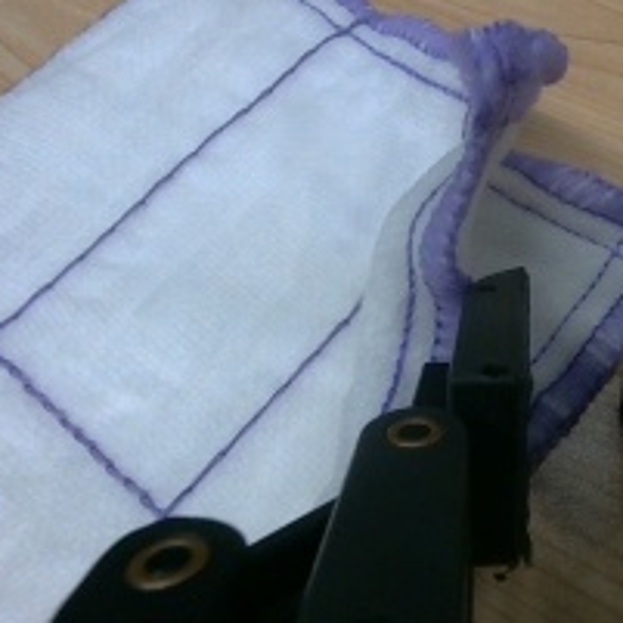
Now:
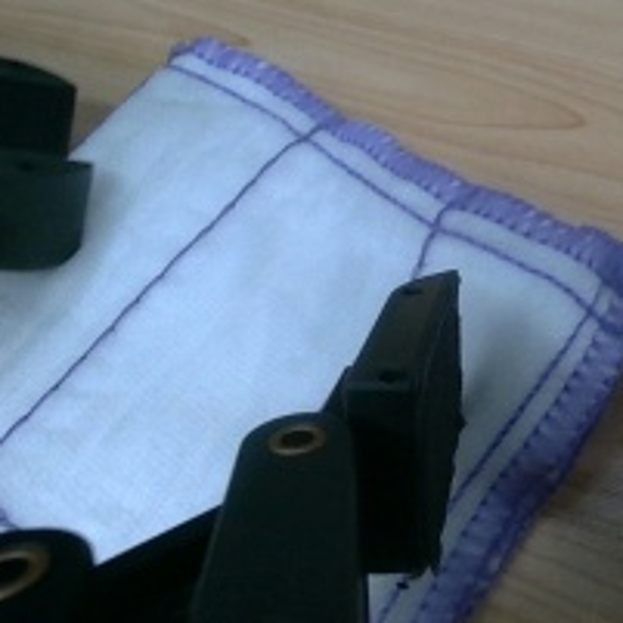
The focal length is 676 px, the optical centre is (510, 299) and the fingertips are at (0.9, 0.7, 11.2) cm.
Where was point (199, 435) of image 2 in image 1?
[240, 311]
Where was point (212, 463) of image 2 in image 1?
[257, 339]
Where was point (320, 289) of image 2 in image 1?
[365, 174]
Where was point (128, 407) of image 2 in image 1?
[162, 280]
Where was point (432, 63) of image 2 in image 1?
out of view
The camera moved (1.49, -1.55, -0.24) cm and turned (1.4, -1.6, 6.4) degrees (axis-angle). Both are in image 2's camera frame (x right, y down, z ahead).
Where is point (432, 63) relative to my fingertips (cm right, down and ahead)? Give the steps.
In image 1: out of view, so can't triangulate
Depth by eye ≈ 17.0 cm
Right of the camera = (x - centre x) * depth / focal length = (432 - 510) * 17.0 / 676 = -2.0 cm
Down from the camera = (y - centre y) * depth / focal length = (63 - 299) * 17.0 / 676 = -5.9 cm
From the fingertips = (right, down, depth) - fingertips = (-2.0, -5.9, 17.0) - (0.9, 0.7, 11.2) = (-2.9, -6.6, 5.8) cm
Between the fingers? no
